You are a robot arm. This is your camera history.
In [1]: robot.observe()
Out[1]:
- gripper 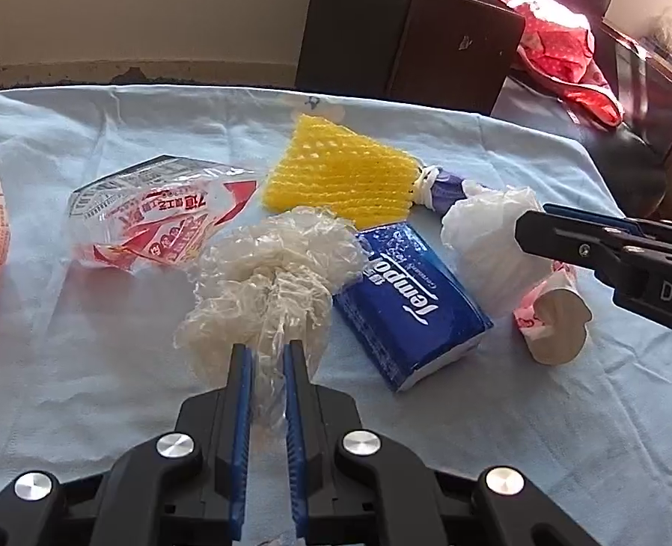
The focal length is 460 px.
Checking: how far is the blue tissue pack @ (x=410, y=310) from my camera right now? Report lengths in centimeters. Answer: 19.6 cm.
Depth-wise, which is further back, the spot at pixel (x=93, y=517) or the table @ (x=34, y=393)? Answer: The table @ (x=34, y=393).
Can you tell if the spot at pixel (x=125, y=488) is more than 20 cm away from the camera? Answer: Nope.
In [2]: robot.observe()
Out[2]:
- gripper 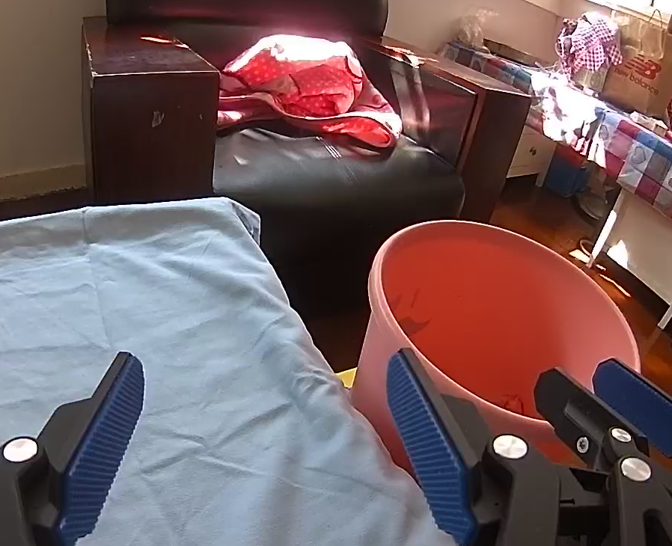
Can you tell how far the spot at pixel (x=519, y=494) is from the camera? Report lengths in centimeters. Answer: 7.0 cm.
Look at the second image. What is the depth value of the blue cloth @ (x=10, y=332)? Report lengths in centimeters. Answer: 24.5 cm.
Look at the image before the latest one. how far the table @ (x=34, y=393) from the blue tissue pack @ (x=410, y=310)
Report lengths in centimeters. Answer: 16.1 cm.
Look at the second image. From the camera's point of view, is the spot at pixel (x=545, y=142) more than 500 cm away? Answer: Nope.
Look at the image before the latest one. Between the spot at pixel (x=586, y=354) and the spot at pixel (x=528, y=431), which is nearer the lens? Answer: The spot at pixel (x=528, y=431).
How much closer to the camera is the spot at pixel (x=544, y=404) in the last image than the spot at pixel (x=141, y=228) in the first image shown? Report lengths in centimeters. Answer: 4.5 cm.
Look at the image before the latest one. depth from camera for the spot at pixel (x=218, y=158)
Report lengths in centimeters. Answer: 27.5 cm.
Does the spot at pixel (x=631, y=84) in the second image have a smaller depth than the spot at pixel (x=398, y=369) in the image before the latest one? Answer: Nope.
